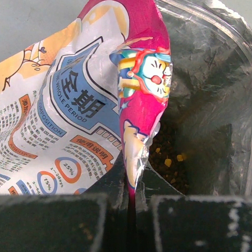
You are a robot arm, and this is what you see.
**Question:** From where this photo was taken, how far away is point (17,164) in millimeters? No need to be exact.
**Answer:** 193

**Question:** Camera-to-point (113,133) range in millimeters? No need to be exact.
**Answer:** 149

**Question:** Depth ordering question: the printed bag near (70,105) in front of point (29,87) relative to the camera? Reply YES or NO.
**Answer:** YES.

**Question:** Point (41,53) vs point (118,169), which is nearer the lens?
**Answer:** point (118,169)

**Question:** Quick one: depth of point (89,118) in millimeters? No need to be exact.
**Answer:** 148

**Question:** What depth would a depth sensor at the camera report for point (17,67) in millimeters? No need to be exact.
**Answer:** 195

